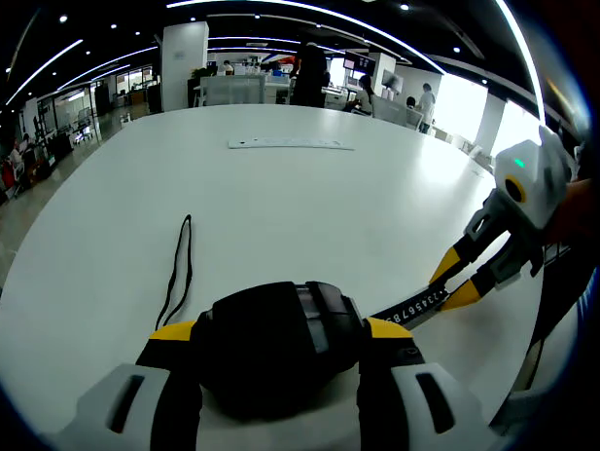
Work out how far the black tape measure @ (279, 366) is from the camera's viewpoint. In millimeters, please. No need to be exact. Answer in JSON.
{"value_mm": 59}
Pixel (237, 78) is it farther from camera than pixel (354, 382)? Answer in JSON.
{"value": true}
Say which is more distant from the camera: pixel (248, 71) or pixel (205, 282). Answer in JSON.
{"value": "pixel (248, 71)"}
